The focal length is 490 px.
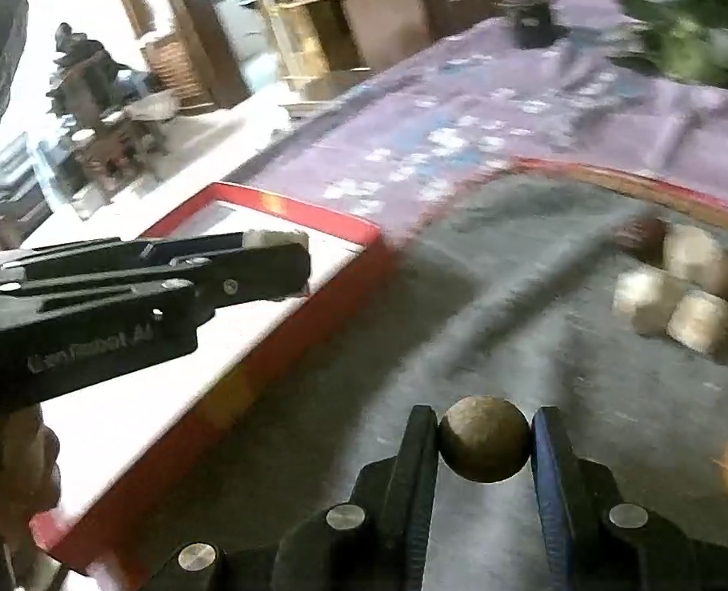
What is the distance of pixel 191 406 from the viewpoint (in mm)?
229

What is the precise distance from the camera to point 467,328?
0.241 metres

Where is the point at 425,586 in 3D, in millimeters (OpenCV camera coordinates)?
(18, 110, 163)

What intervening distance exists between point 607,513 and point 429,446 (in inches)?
1.69

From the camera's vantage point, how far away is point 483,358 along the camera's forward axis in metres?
0.227

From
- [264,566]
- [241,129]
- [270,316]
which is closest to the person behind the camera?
[264,566]

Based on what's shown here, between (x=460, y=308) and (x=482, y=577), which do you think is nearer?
(x=482, y=577)

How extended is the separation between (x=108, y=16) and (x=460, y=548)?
5267mm

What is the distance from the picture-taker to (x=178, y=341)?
116 millimetres

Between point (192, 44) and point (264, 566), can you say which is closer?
point (264, 566)

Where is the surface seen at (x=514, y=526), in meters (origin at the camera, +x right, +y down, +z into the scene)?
(0.053, 0.088, 0.166)

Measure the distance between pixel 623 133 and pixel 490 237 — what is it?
158 mm

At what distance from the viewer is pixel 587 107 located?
0.368 meters

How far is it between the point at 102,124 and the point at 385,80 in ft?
9.380

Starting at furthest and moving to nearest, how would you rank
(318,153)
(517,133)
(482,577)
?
(318,153) → (517,133) → (482,577)

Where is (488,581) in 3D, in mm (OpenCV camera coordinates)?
(40, 105, 155)

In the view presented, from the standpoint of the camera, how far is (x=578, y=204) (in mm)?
277

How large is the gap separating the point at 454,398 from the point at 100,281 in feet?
0.508

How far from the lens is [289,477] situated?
21.9cm

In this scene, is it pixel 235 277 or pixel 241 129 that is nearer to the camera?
pixel 235 277

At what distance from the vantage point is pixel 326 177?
0.439 meters

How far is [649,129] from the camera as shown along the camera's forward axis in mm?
322

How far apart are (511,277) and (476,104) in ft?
0.856
